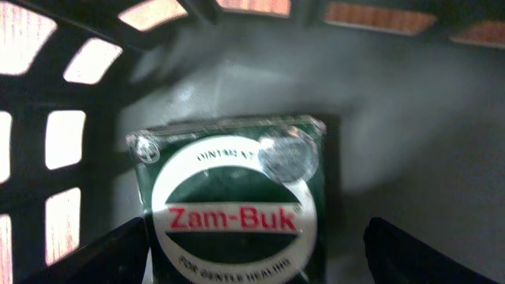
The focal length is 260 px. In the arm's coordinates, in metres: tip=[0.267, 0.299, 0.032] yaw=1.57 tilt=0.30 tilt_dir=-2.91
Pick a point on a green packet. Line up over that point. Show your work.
Green packet: at (230, 173)
Spot straight below the gripper: (252, 233)
Offset right in the image ~ -0.006 m
Offset up in the image ~ 0.025 m
Image right, in the arm's axes = (cos(yaw), sin(yaw)) = (cos(1.57), sin(1.57)) = (0.001, 1.000)
Image up, in the arm's axes = (-sin(yaw), cos(yaw)) = (-1.000, 0.001)
Move = offset right * image right + offset up * image up = -0.006 * (0.001, 1.000) + 0.025 * (-1.000, 0.001) = (-0.025, -0.006) m
Goal = tip + move = (0.267, 0.299) + (-0.025, -0.006) = (0.242, 0.293) m
Distance to move = sqrt((-0.025)**2 + (-0.006)**2) = 0.026 m
Lined up before moving (within 0.02 m)? 0.026 >= 0.02, so no
